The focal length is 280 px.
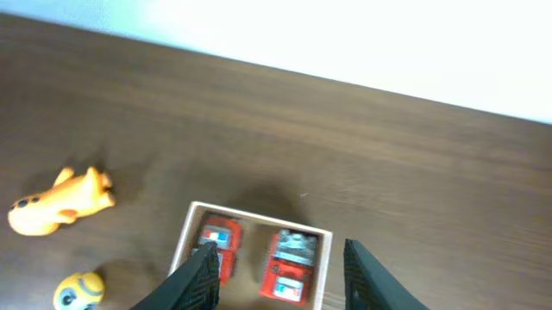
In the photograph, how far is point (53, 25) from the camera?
0.599m

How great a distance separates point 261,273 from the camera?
17.35 inches

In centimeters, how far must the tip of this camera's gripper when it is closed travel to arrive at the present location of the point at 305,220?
38.6

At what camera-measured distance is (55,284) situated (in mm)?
432

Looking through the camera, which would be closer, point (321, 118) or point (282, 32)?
point (282, 32)

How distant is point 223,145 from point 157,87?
0.186 m

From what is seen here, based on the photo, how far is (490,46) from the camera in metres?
0.413

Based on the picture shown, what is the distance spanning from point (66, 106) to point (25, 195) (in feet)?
0.575

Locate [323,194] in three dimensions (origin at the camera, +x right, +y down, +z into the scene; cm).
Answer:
(8.7, 7.0, 48.4)

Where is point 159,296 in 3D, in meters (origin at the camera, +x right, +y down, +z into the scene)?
(-0.025, 0.032, 0.061)

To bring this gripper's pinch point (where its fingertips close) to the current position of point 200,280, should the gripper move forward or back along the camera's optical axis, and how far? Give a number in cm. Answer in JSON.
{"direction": "back", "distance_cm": 1.8}

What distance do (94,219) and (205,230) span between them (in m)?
0.219

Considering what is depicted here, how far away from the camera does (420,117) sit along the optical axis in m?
0.535

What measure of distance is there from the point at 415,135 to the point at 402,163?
6.4 centimetres

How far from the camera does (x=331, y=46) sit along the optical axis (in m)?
0.486

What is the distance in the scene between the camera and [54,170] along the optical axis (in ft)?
1.615

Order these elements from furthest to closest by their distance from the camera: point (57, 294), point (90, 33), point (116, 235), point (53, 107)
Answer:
1. point (90, 33)
2. point (53, 107)
3. point (116, 235)
4. point (57, 294)

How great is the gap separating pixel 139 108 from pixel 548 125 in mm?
785

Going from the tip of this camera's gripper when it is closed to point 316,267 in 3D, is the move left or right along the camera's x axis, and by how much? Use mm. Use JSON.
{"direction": "right", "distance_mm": 59}

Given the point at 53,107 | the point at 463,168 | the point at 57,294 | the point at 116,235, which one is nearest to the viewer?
the point at 57,294

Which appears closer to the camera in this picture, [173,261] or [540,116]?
[173,261]

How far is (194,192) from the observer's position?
48.3 cm

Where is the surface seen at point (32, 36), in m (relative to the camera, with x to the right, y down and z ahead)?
(-0.512, -0.250, 0.589)

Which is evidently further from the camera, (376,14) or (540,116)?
(540,116)

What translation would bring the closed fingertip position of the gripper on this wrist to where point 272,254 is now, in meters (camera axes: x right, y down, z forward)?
(-0.002, 0.109, 0.305)

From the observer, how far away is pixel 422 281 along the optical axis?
43.9cm

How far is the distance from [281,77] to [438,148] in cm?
32.6
